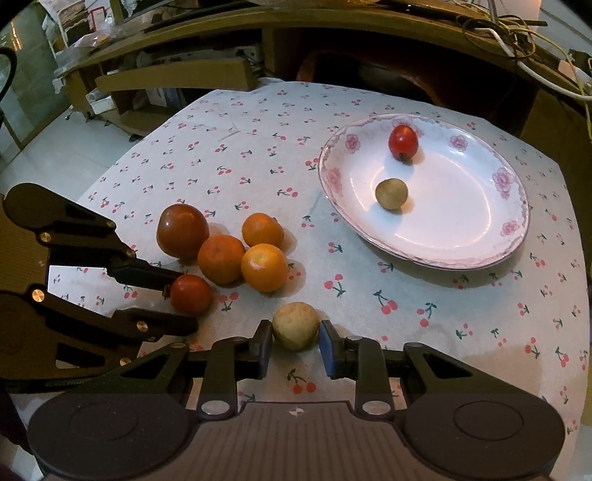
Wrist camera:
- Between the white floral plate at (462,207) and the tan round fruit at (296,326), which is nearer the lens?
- The tan round fruit.
